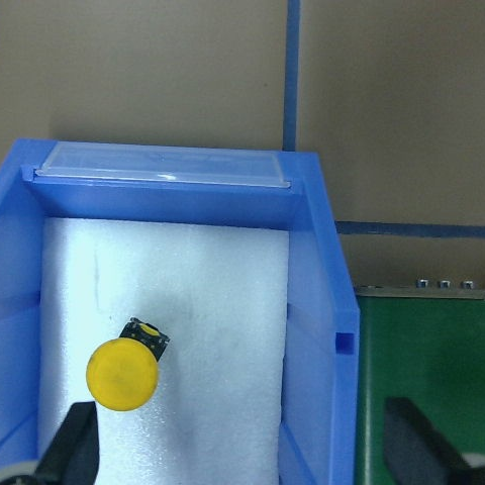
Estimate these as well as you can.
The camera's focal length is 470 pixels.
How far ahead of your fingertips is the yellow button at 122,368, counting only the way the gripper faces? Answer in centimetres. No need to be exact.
9 cm
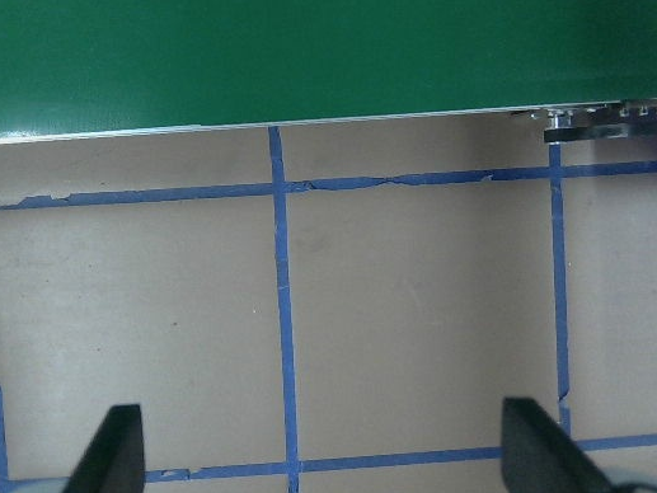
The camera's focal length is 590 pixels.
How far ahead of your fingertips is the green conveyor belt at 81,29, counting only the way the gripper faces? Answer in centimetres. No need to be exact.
28 cm
